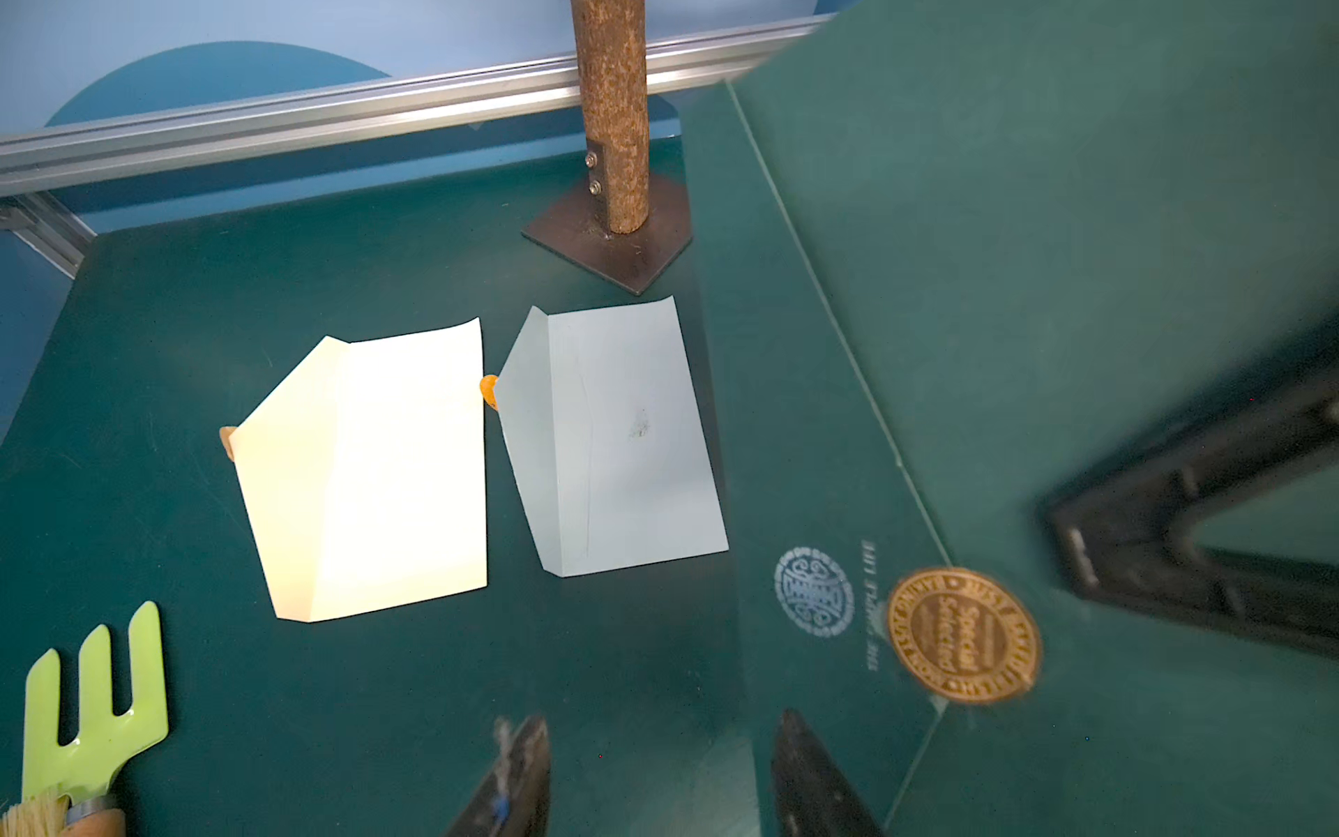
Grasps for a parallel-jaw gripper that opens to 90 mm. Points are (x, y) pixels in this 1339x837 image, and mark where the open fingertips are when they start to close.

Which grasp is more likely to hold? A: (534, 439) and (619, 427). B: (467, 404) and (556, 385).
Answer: B

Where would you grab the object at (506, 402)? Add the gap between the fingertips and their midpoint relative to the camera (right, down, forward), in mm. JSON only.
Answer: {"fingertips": [[463, 425], [560, 403]], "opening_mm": 67, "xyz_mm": [-103, -26, 324]}

